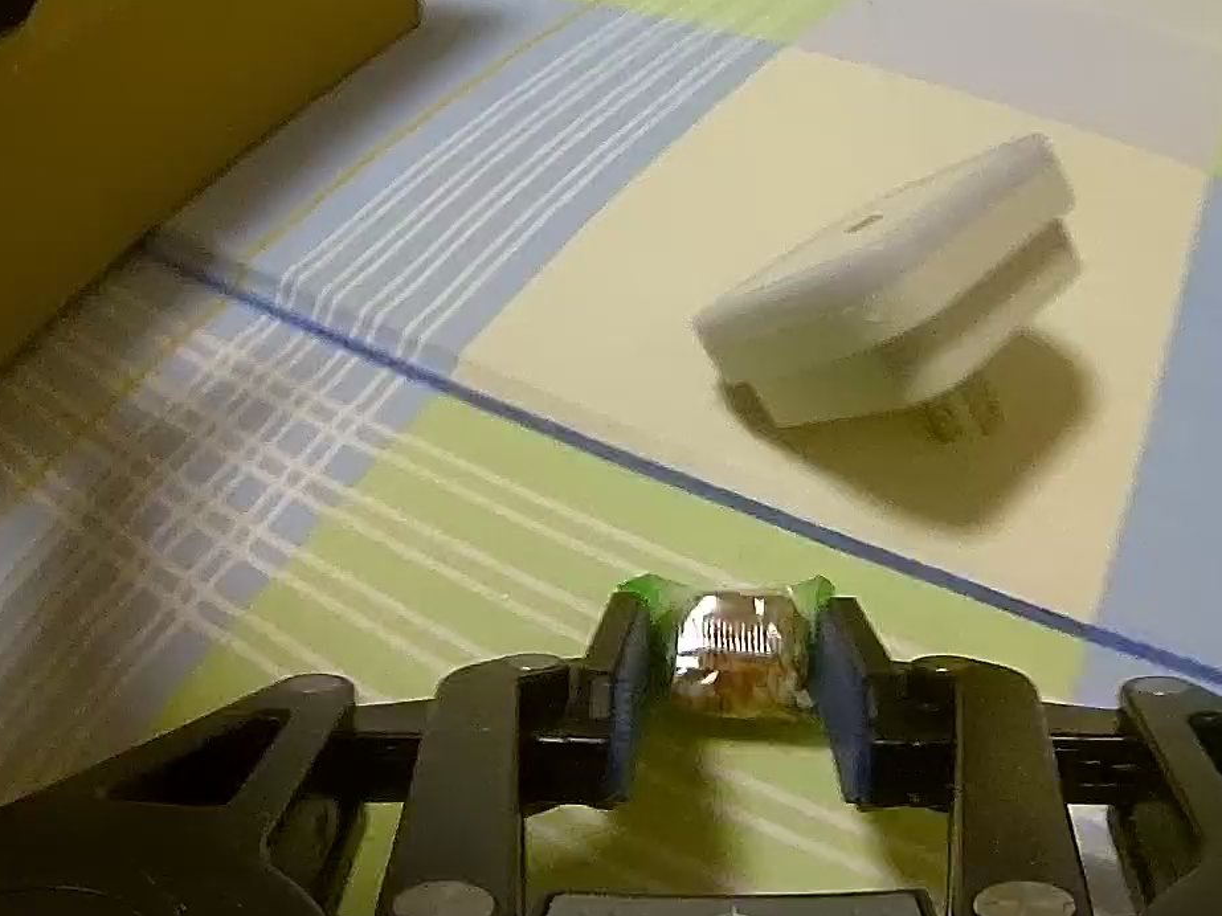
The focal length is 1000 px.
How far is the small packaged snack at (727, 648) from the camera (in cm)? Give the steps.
Actual span ≈ 1.8 cm
Endpoints: (727, 718), (728, 590)
Span in the image = √((728 - 727)² + (718 - 590)²) = 128 px
Depth = focal length × actual span / span in the image = 1000 × 1.8 / 128 = 14.1 cm
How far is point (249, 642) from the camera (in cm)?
16.7
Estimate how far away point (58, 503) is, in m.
0.185
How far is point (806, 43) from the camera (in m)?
0.321
